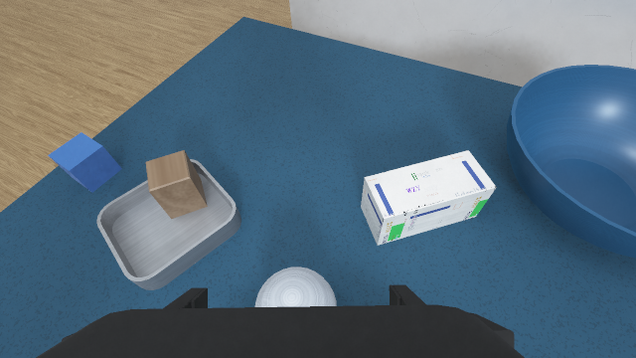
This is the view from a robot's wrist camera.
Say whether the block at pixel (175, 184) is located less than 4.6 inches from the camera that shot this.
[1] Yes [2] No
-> [2]
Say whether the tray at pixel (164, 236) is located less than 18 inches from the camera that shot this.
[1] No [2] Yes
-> [2]
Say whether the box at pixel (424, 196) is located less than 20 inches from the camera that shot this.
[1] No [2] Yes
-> [2]
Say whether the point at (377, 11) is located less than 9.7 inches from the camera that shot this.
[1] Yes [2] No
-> [2]
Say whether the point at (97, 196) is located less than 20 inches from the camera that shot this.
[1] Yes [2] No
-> [1]
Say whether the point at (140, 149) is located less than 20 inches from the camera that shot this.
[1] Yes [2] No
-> [1]
